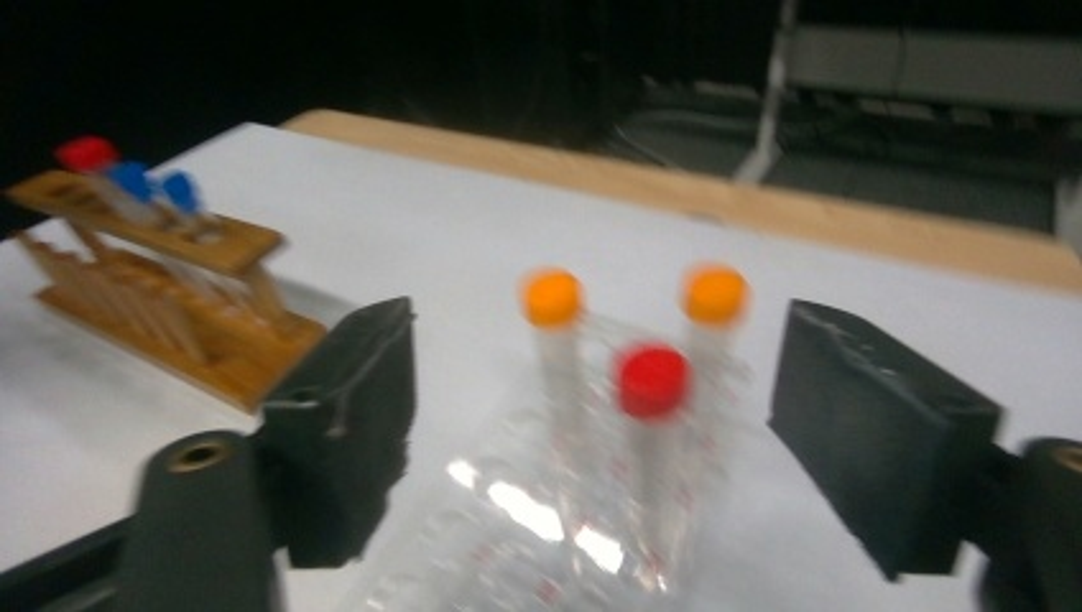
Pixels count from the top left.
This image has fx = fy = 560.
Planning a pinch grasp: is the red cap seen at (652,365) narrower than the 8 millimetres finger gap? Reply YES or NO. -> NO
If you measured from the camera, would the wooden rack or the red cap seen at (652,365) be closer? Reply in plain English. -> That would be the red cap.
